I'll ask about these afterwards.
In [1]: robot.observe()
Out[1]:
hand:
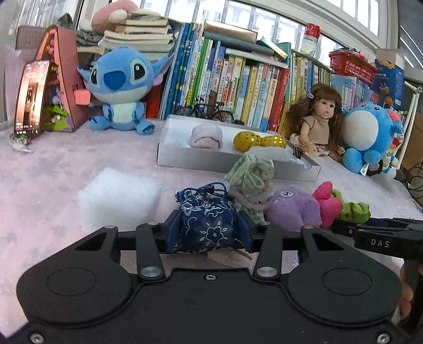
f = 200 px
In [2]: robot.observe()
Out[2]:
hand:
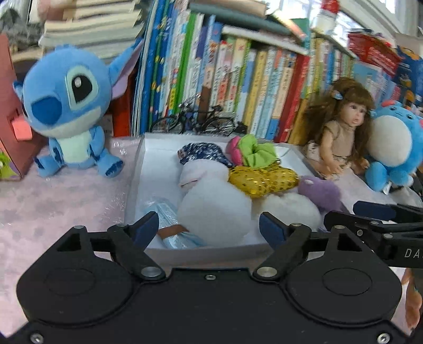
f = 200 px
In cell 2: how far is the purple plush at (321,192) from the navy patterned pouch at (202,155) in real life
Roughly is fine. roughly 17cm
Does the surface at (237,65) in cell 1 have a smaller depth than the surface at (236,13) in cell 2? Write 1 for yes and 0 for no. 0
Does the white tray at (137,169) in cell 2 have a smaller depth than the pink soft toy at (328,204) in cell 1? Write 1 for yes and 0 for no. 0
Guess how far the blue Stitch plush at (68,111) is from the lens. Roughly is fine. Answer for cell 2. roughly 18cm
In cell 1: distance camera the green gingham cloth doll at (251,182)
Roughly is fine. roughly 17cm
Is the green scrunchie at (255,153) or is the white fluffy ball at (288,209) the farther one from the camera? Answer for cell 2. the green scrunchie
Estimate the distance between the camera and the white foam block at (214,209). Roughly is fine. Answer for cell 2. roughly 19cm
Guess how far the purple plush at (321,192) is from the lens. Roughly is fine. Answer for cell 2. roughly 24cm
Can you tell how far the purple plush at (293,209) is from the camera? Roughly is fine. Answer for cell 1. roughly 21cm
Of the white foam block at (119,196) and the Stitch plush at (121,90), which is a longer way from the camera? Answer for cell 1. the Stitch plush
